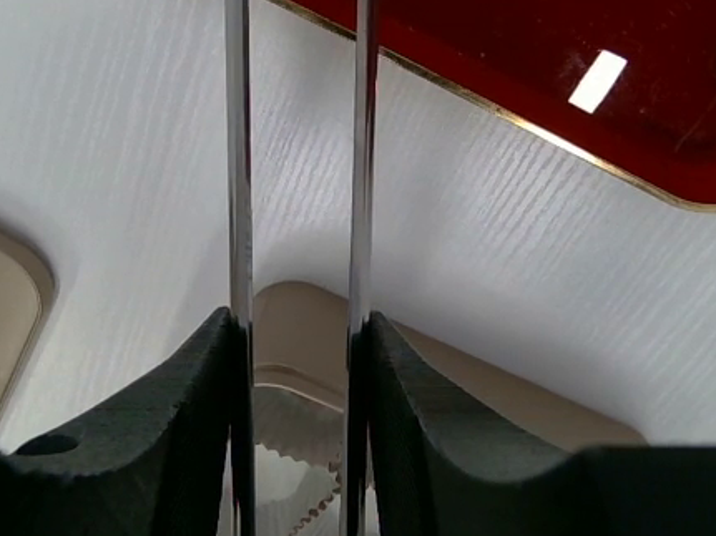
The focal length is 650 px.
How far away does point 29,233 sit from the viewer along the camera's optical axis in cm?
24.9

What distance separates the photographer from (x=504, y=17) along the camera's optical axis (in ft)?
0.657

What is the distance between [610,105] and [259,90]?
0.114 m

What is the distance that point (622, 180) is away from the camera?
8.09 inches

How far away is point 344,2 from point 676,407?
8.05 inches

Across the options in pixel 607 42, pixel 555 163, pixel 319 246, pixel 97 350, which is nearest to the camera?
pixel 607 42

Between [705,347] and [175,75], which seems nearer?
[175,75]

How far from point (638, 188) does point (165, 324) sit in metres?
0.187

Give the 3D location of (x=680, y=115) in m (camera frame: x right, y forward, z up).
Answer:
(0.102, 0.212, 0.049)

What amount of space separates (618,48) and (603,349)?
115mm

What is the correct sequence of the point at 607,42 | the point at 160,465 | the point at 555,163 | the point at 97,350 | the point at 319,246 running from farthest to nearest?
the point at 97,350 → the point at 319,246 → the point at 555,163 → the point at 607,42 → the point at 160,465

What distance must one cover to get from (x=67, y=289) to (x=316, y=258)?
106 mm

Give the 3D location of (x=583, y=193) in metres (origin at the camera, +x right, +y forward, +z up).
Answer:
(0.077, 0.229, 0.026)

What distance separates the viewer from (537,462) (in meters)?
0.068

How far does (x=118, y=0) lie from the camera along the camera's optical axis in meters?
0.204

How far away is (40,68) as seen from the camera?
21.6cm

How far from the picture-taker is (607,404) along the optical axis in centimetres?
27.3

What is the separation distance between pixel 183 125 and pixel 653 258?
174 millimetres

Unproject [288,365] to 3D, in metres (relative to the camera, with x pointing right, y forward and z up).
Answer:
(-0.023, 0.210, -0.031)

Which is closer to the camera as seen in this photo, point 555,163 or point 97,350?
point 555,163

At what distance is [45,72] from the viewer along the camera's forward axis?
0.711 feet

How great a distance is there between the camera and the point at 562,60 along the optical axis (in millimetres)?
206

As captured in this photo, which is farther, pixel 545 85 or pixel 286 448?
pixel 286 448
